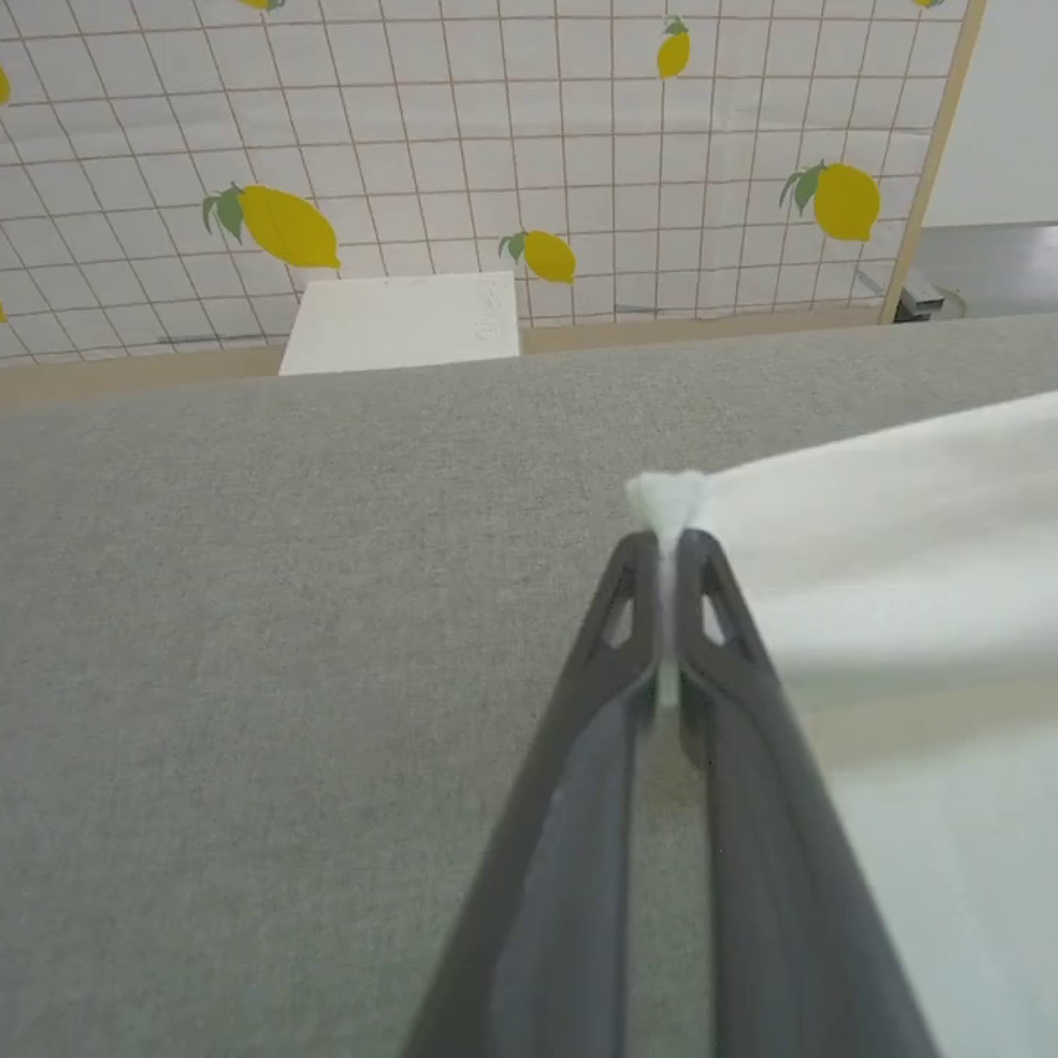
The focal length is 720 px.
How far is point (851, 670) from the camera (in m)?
0.195
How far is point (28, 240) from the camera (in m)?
0.700
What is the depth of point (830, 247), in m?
0.852
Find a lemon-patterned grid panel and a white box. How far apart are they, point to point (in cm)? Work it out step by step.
Lemon-patterned grid panel: pixel (363, 160), depth ~ 70.3 cm
White box: pixel (404, 319), depth ~ 74.4 cm
Offset in the image plane ~ 14.9 cm
Depth offset = 74.4 - 70.3 = 4.1 cm
Distance = sqrt(offset in the image plane**2 + depth offset**2) = sqrt(14.9**2 + 4.1**2) = 15.5 cm
